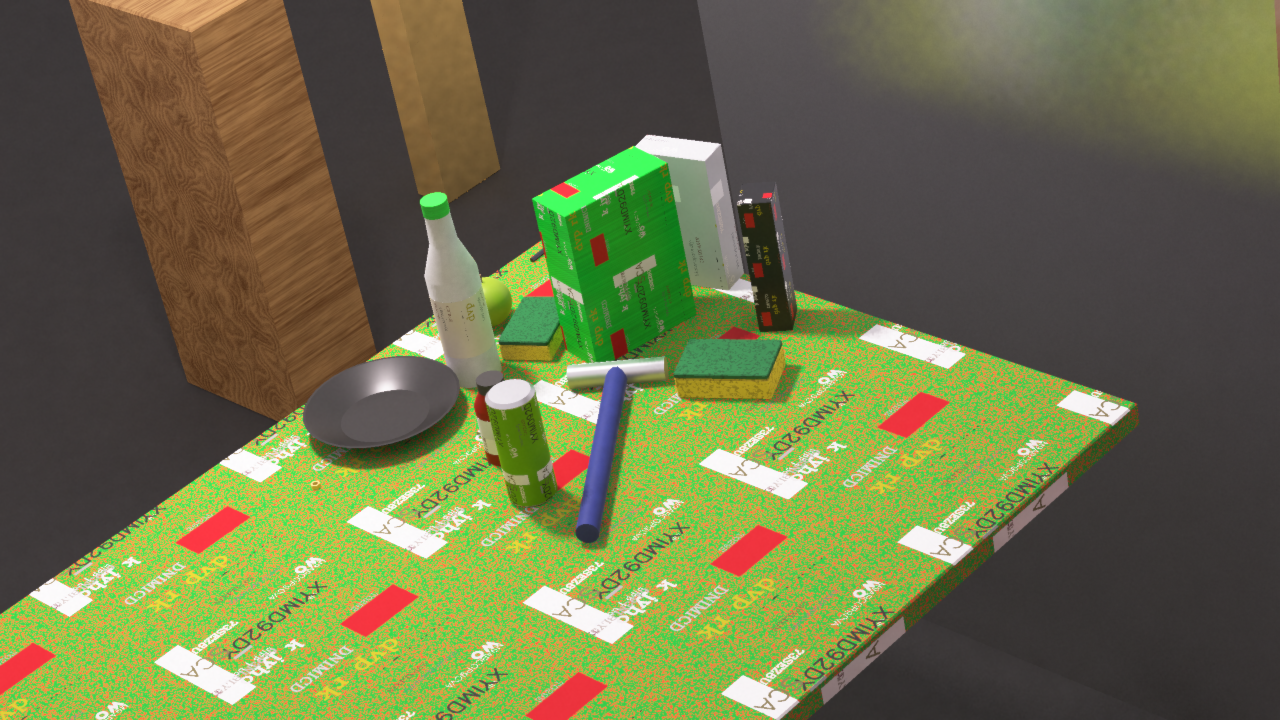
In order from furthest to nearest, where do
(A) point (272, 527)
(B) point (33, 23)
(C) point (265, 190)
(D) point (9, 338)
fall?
(B) point (33, 23), (D) point (9, 338), (C) point (265, 190), (A) point (272, 527)

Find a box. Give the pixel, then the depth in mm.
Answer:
(615, 256), 3211 mm

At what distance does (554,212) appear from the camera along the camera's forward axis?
3163 mm

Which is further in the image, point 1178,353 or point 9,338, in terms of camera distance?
point 9,338

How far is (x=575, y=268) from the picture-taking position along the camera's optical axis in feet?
10.445

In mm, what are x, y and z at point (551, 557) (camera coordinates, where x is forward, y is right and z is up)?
(2976, -91, -203)

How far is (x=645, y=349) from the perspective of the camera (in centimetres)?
327.4

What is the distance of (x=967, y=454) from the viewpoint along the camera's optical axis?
3000 mm

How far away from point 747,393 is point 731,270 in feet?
0.793

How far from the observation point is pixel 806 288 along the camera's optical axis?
3774mm

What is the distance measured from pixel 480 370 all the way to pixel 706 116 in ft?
6.871

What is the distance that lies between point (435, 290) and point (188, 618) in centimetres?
47.0

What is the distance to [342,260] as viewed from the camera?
4575 mm

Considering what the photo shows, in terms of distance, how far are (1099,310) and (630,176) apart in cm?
61.0

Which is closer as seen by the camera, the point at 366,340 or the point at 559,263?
the point at 559,263

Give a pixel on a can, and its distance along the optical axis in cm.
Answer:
(521, 443), 300.6 cm

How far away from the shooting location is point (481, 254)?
5.006 meters

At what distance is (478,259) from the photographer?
4.993m

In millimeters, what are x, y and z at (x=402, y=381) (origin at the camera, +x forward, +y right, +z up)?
(3291, -270, -24)
